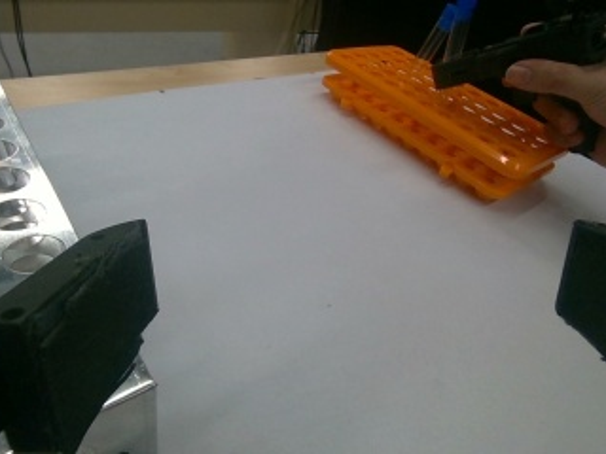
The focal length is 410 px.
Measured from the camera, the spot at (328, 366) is 21.4 centimeters away.
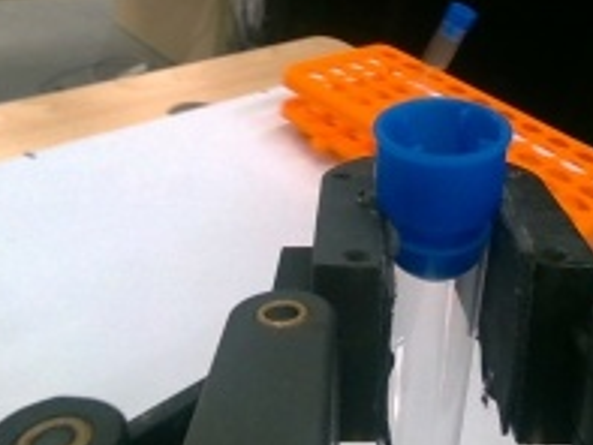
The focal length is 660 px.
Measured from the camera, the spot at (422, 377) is 10.1 centimeters away.
